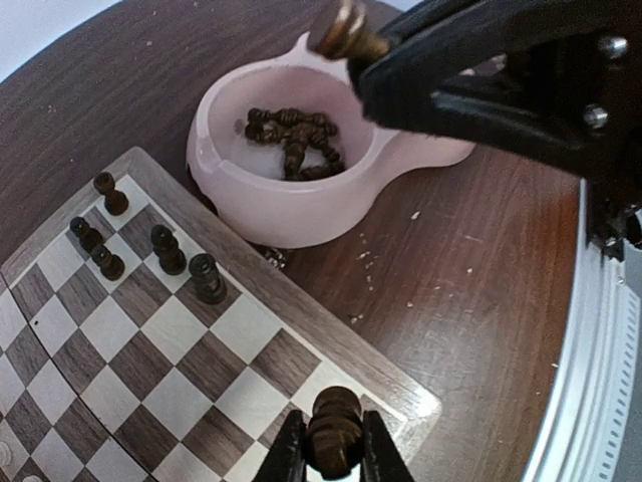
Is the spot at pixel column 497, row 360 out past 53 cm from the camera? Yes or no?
No
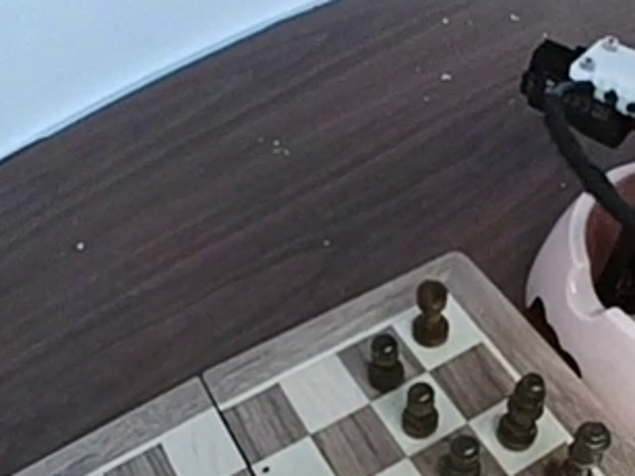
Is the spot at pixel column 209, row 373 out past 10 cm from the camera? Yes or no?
Yes
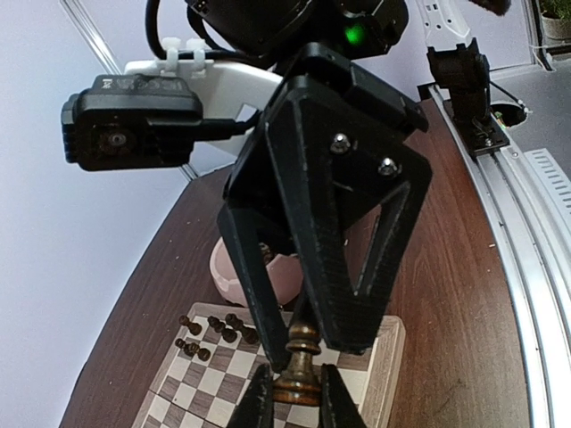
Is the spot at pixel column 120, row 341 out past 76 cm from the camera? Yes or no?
No
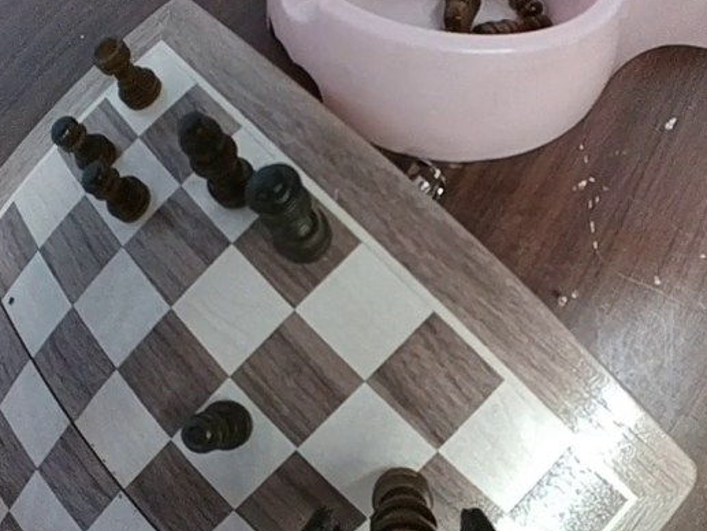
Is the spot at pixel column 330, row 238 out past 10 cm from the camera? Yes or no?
Yes
